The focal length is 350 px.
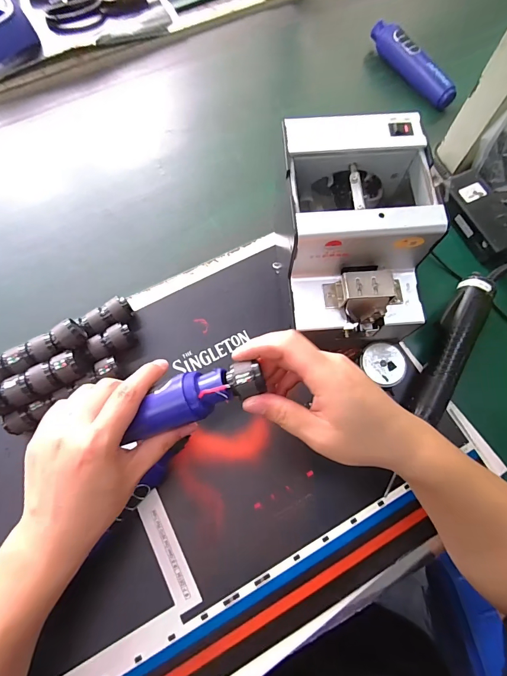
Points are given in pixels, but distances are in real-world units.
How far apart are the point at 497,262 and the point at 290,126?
301 millimetres

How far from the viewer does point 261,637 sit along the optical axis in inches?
12.40

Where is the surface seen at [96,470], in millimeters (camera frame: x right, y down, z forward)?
(-112, 95, 250)

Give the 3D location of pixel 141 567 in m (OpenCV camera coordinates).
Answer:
(-0.107, 0.219, 0.331)

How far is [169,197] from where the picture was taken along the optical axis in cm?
47.9

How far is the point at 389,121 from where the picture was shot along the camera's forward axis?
311 millimetres

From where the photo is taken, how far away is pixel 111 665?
1.009 feet

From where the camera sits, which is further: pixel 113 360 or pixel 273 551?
pixel 113 360

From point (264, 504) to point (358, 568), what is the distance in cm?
10.4

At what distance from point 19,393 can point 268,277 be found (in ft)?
0.933

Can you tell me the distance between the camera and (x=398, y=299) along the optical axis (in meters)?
0.331

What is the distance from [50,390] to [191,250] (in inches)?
9.39

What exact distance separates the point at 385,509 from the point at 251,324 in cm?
23.6

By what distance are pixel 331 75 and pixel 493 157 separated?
1.021ft

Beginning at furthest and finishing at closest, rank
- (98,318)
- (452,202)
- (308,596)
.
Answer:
(452,202), (98,318), (308,596)

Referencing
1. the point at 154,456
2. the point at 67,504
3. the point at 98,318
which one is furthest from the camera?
the point at 98,318

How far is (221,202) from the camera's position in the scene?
1.551 feet

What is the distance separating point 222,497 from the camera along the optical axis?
0.351m

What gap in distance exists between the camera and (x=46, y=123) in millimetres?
522

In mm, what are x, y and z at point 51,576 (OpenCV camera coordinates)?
(-146, 172, 251)

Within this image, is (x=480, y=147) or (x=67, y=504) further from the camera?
(x=480, y=147)

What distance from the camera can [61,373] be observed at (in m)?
0.339

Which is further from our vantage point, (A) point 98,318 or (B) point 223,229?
(B) point 223,229
